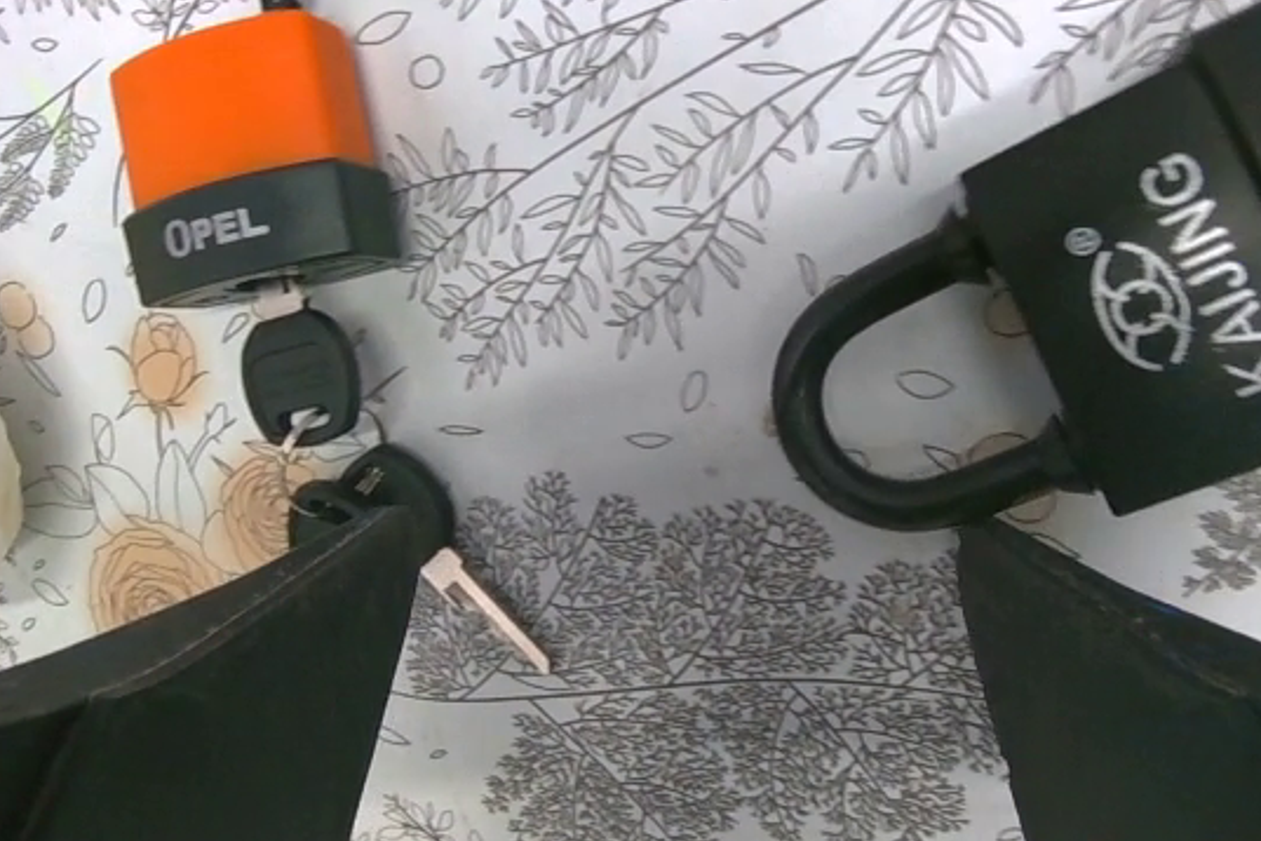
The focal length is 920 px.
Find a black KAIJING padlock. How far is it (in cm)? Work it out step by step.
Pixel: (1224, 250)
Edges: (1030, 139), (1203, 485)
Size in pixels = sqrt((1203 - 1030)^2 + (485 - 139)^2) = 387 px
Actual size: about 5.0 cm
Depth = focal length * actual size / size in pixels = 920 * 5.0 / 387 = 11.9 cm
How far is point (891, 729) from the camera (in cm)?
16.3
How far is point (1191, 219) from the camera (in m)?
0.112
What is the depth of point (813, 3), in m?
0.142
